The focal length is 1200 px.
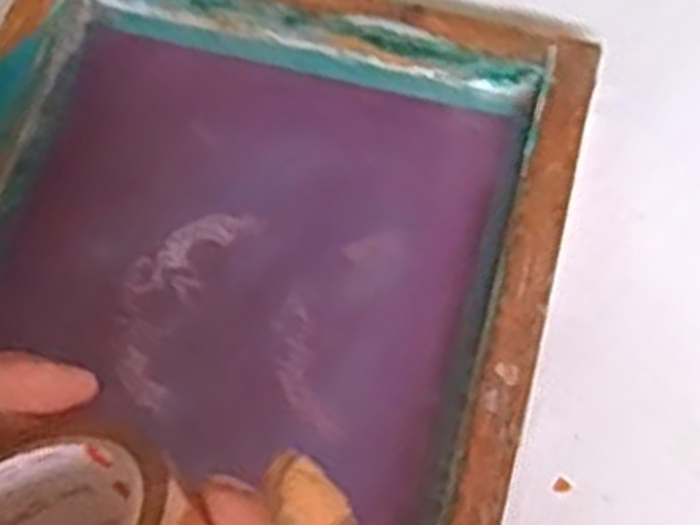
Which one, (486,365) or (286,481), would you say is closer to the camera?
(286,481)

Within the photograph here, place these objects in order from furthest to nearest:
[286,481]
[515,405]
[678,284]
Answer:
1. [678,284]
2. [515,405]
3. [286,481]

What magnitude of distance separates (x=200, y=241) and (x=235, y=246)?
0.021 meters

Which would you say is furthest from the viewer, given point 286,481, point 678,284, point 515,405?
point 678,284

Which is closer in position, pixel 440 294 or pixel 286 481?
pixel 286 481

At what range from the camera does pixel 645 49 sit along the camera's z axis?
0.774 metres

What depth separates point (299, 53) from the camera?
776 mm

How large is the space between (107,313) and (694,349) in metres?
0.336

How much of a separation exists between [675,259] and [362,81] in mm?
229

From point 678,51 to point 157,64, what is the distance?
338 millimetres

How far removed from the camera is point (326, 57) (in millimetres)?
774

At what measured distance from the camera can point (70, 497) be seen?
14.14 inches

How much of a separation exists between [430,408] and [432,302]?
66 mm

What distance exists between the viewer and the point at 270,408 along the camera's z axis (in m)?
0.662

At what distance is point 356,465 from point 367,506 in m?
0.024

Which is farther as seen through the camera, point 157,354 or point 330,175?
point 330,175

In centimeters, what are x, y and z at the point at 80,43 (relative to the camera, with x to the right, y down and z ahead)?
(-16.9, -13.8, 78.9)

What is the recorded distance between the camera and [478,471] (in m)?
0.606

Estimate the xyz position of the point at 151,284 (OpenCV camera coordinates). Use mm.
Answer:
(-113, 13, 710)

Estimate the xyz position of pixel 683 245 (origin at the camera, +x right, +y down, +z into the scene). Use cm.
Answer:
(20.2, -1.1, 71.4)

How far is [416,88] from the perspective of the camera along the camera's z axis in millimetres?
772

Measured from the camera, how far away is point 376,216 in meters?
0.735

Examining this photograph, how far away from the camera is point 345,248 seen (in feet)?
2.375
